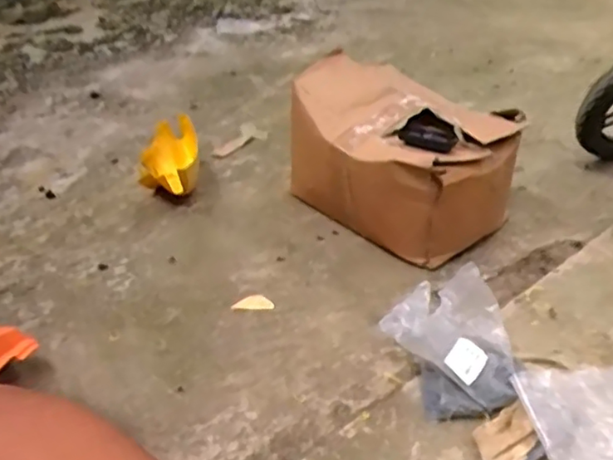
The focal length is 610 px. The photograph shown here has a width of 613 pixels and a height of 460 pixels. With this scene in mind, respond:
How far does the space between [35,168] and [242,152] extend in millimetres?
560

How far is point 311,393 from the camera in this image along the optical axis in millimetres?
938

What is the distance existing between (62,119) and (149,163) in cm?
65.6

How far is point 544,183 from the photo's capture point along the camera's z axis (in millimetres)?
1464

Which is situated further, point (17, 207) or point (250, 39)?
point (250, 39)

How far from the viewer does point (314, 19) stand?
270.3 cm

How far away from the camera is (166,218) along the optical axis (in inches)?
54.15

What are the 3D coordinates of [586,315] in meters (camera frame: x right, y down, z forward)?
(0.480, 0.147, 1.052)

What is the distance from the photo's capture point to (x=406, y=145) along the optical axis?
3.837 ft

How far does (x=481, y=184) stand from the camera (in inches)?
45.87

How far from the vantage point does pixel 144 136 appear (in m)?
1.862

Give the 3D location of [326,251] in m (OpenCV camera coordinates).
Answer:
(0.040, 0.044, 1.268)

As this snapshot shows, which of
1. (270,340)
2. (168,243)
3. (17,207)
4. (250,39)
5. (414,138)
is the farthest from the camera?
(250,39)

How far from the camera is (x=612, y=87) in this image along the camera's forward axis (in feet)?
4.281

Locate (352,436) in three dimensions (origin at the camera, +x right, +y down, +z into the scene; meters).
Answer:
(0.066, 0.294, 0.876)

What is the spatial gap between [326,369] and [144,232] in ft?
1.895

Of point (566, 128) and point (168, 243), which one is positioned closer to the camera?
point (168, 243)

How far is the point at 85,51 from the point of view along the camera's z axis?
2559 mm

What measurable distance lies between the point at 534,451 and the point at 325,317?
405 millimetres

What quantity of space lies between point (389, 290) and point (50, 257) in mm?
711

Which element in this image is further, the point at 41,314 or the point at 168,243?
the point at 168,243

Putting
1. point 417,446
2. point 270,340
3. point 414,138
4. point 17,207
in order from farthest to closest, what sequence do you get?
point 17,207
point 414,138
point 270,340
point 417,446

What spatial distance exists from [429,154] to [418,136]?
0.055 m
